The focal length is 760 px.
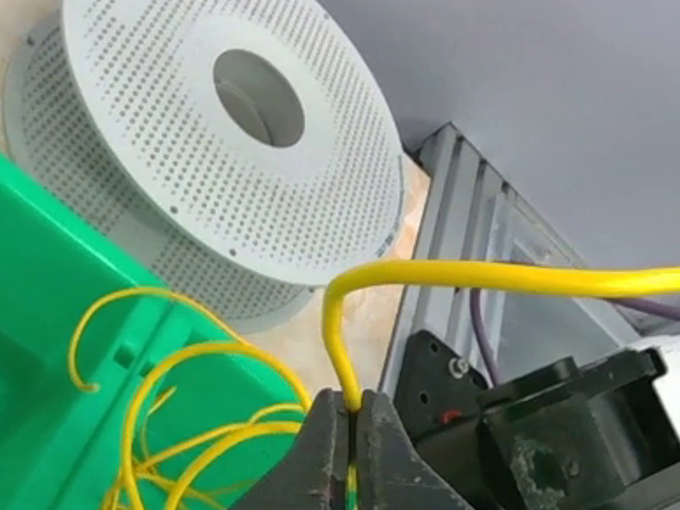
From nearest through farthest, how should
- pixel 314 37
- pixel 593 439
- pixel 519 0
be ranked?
1. pixel 593 439
2. pixel 314 37
3. pixel 519 0

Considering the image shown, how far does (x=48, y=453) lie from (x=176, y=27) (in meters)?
0.21

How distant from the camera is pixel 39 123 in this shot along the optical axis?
362 mm

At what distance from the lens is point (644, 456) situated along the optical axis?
322 millimetres

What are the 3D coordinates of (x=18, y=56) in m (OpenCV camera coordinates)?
(-0.153, -0.094, 0.371)

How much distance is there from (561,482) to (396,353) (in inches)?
6.35

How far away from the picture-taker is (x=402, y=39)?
59.3 cm

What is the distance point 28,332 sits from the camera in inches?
11.60

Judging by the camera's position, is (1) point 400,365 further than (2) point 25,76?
Yes

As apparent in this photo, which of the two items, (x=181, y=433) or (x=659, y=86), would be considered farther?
(x=659, y=86)

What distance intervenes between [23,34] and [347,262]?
19.4 cm

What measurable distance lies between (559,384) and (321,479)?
0.25 m

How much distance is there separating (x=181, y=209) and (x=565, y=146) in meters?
0.41

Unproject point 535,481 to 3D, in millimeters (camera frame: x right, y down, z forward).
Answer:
(87, 100, 328)

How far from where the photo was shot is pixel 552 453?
325 mm

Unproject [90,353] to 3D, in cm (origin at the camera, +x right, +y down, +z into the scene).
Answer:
(-8.8, 3.5, 26.7)

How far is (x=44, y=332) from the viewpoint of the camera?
0.29m

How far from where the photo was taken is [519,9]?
0.56m

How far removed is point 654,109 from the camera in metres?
0.58

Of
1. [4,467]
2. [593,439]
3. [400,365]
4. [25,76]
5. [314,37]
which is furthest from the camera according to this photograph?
[400,365]

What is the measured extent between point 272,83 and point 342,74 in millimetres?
50

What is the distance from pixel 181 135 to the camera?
1.077ft

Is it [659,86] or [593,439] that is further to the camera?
[659,86]
